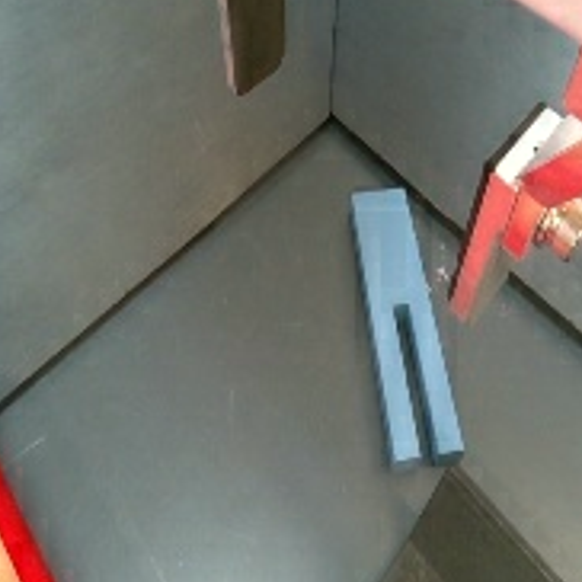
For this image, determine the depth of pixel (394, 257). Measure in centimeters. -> Around 33.2 cm.
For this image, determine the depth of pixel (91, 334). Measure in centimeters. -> Around 33.5 cm.
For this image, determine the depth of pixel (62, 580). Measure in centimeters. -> Around 27.1 cm.
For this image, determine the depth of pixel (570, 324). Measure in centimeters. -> Around 31.9 cm.
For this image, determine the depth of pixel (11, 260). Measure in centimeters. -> Around 30.5 cm.
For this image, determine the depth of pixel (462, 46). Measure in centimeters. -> Around 34.3 cm.
